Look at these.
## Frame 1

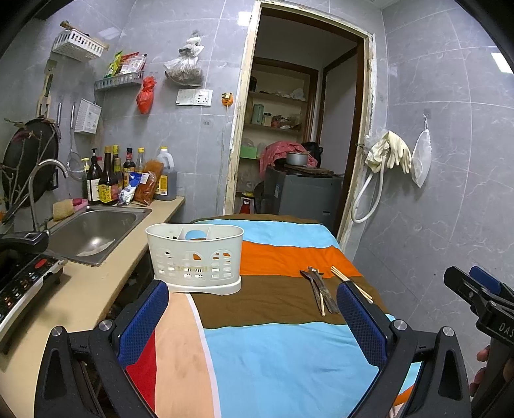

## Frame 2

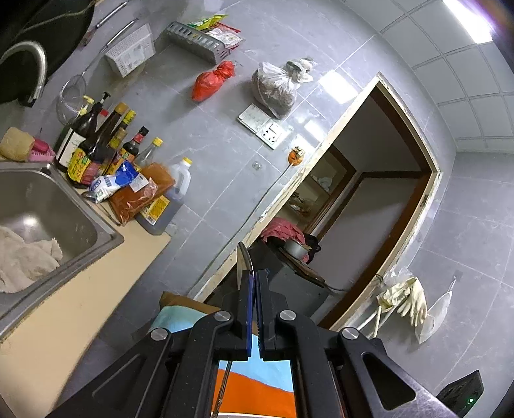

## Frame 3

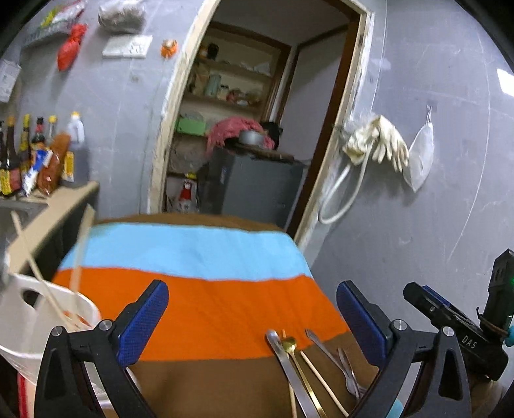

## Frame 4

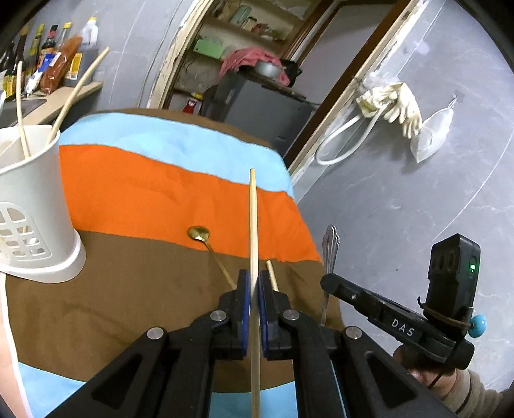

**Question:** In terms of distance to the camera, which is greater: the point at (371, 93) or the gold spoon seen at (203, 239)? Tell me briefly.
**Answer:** The point at (371, 93), by depth.

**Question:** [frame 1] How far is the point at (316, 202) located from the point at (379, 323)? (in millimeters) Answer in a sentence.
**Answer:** I get 1487 mm.

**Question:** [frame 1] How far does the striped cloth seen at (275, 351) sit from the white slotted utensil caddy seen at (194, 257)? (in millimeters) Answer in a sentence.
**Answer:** They're about 211 mm apart.

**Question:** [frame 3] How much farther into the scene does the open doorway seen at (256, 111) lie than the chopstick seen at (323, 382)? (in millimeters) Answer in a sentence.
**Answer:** Depth difference is 1737 mm.

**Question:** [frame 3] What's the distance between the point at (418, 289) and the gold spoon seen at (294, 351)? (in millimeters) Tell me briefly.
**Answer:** About 193 mm.

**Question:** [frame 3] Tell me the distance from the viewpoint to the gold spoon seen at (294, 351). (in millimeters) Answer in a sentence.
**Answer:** Its depth is about 234 mm.

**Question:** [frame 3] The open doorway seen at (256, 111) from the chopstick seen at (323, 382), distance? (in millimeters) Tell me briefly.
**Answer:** roughly 2133 mm

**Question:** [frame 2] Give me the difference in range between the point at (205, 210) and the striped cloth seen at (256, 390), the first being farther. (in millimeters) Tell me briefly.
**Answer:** Around 426 mm deeper.

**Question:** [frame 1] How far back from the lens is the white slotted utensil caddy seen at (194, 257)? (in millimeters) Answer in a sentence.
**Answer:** It's 339 mm away.

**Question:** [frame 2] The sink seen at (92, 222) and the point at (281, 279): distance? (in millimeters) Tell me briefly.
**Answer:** About 1032 mm, straight-line.

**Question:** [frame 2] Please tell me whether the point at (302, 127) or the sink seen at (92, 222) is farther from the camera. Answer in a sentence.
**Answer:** The point at (302, 127) is farther.

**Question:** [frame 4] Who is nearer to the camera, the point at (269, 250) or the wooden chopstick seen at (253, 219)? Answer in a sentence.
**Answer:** The wooden chopstick seen at (253, 219) is closer.

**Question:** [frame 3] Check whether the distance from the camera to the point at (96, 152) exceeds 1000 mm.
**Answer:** No.

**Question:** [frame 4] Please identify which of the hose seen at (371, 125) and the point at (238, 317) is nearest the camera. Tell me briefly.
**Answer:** the point at (238, 317)

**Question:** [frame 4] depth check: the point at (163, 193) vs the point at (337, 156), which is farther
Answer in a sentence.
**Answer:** The point at (337, 156) is deeper.

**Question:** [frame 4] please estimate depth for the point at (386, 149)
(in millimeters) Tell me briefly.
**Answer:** Maybe 678 mm.

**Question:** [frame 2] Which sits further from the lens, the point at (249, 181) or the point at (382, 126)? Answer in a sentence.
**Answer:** It's the point at (382, 126).

